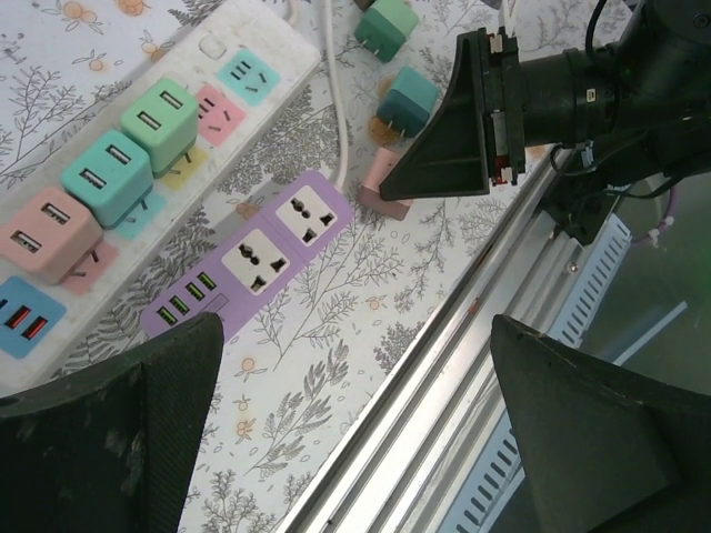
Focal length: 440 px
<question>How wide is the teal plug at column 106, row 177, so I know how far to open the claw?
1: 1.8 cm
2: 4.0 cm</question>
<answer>2</answer>
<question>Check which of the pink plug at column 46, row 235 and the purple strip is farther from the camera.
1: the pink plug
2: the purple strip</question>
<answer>2</answer>
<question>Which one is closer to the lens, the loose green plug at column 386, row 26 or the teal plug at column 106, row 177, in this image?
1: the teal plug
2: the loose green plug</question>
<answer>1</answer>
